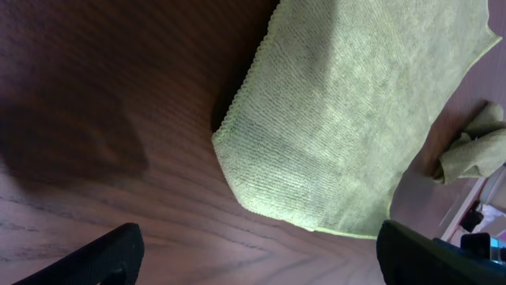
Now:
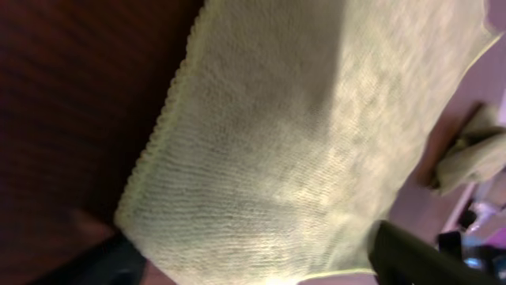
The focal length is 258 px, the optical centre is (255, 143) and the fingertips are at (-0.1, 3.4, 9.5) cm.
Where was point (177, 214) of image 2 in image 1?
[250, 137]
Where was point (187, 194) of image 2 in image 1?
[255, 126]
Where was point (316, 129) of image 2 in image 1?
[339, 101]
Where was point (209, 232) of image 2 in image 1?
[265, 158]
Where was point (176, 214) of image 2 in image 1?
[250, 136]
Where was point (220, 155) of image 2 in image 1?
[274, 106]
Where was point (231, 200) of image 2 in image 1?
[278, 141]
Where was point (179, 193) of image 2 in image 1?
[251, 123]
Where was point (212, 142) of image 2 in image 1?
[271, 94]
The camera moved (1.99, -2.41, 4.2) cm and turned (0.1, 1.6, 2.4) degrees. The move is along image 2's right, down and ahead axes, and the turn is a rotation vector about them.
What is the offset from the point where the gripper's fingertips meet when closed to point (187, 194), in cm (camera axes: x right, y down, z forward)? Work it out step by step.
Same point in image 1: (255, 126)
Lens distortion: small
Corrected for the turn = (255, 126) rotated by (-0.1, -1.6, -2.4) degrees = (247, 127)
Shift in y = 127 - 194 = -67 px
Pixels from centre = 127 - 143 = -16 px
Depth = (focal length * move down - pixels from centre * move ahead) / shift = (258 * (-2.41) - (-16) * 4.2) / (-67) = (-621.78 - (-67.2)) / (-67) = -554.58 / (-67) = 8.3 cm
Right of the camera = (x - centre x) * depth / focal length = (187 - 255) * 8.3 / 258 = -2.2 cm
Down from the camera = (y - centre y) * depth / focal length = (194 - 143) * 8.3 / 258 = 1.6 cm
From the fingertips = (right, down, depth) - fingertips = (-2.2, 1.6, 8.3) - (-0.1, 3.4, 9.5) = (-2.1, -1.8, -1.2) cm
If I closed now, would that point be between the fingertips? no
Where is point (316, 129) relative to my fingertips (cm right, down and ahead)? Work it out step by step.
Same point in image 1: (339, 101)
Lens distortion: small
Corrected for the turn = (339, 101) rotated by (-0.1, -1.6, -2.4) degrees = (329, 99)
Shift in y = 99 - 129 = -30 px
Pixels from centre = 99 - 143 = -44 px
Depth = (focal length * move down - pixels from centre * move ahead) / shift = (258 * (-2.41) - (-44) * 4.2) / (-30) = (-621.78 - (-184.8)) / (-30) = -436.98 / (-30) = 14.6 cm
Right of the camera = (x - centre x) * depth / focal length = (316 - 255) * 14.6 / 258 = 3.5 cm
Down from the camera = (y - centre y) * depth / focal length = (129 - 143) * 14.6 / 258 = -0.8 cm
From the fingertips = (right, down, depth) - fingertips = (3.5, -0.8, 14.6) - (-0.1, 3.4, 9.5) = (3.6, -4.2, 5.1) cm
If I closed now, would that point be between the fingertips? no
